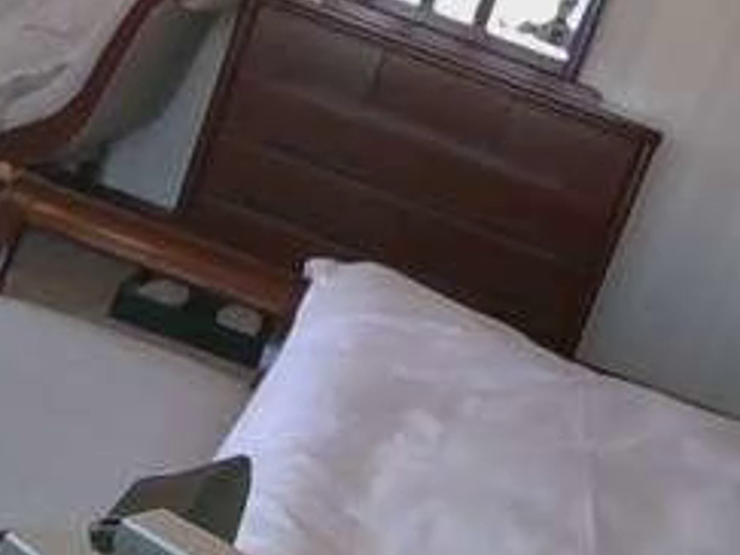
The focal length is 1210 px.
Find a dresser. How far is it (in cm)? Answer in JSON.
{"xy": [357, 141], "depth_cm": 318.7}
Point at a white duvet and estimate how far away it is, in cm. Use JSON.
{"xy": [433, 449], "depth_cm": 121.9}
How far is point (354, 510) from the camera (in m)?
1.05
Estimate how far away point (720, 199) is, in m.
3.66
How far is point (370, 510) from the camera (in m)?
1.06
